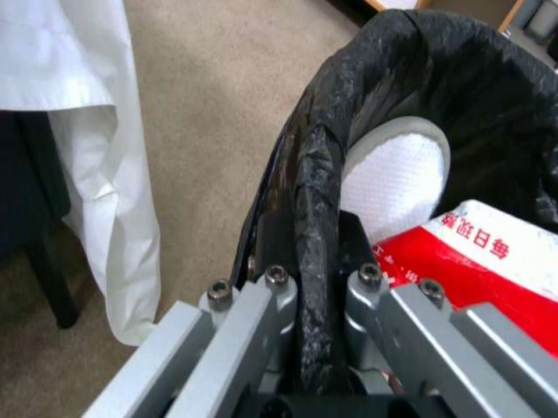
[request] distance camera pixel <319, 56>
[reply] It's about 112.9 cm away.
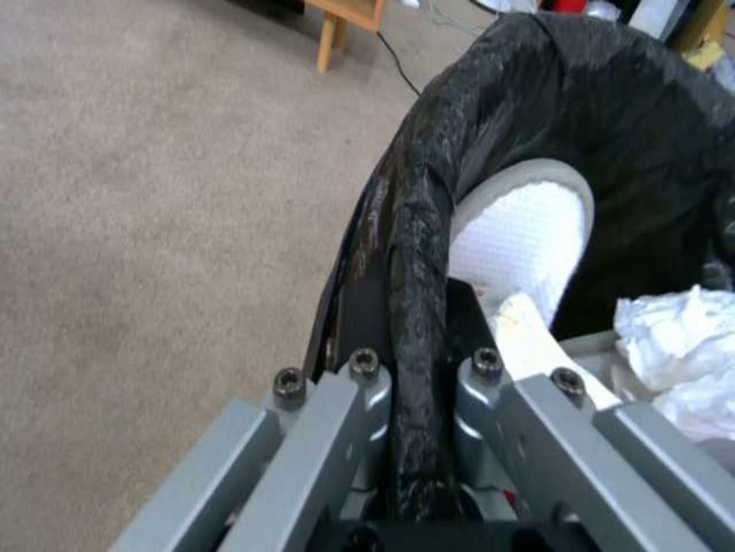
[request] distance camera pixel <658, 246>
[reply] It's about 19.8 cm away.
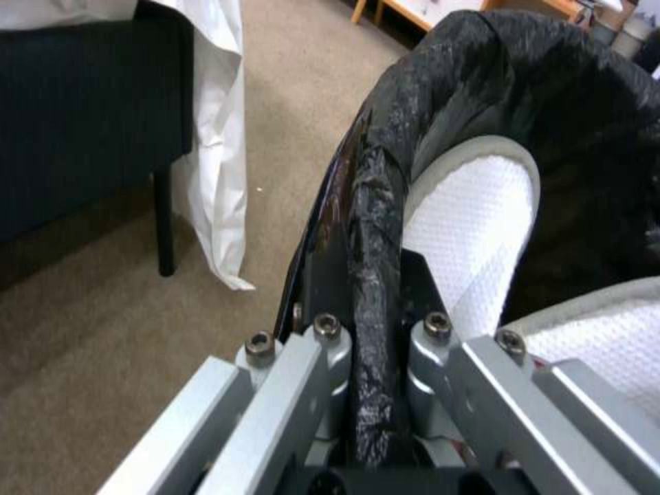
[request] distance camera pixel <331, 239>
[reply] It's about 12.1 cm away.
